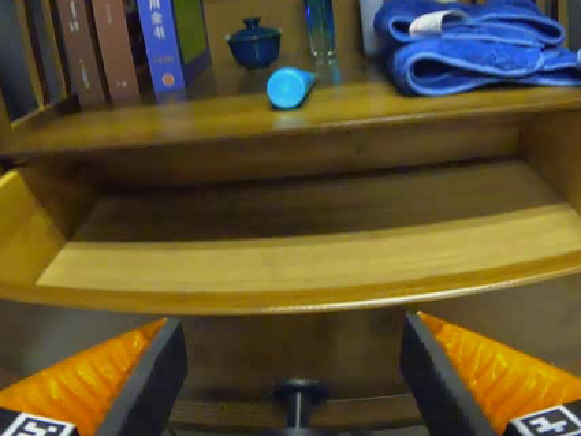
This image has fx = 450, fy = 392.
The depth of point column 108, row 202 exceeds that of the desk at column 230, row 114 by 11.1 cm.
Seen from the camera, the folded blue towel at column 481, row 47 lies at a depth of 30.4 cm.
Comparing point column 120, row 388 and the blue cup at column 254, row 43, the smaller distance from the camera belongs to point column 120, row 388.
